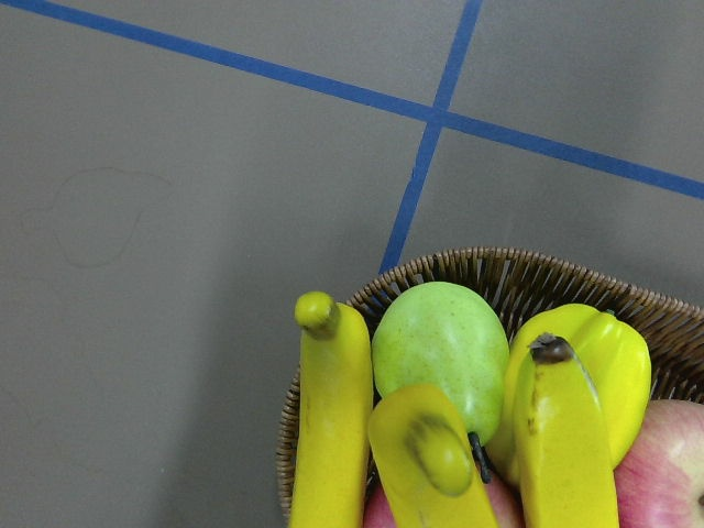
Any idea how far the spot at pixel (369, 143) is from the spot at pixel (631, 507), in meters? 0.245
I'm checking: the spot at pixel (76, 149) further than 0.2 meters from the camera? Yes.
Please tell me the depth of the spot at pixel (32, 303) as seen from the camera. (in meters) 0.344
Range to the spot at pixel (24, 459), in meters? 0.339
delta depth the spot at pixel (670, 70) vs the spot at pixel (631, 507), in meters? 0.077
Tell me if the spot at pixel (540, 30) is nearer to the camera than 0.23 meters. No.
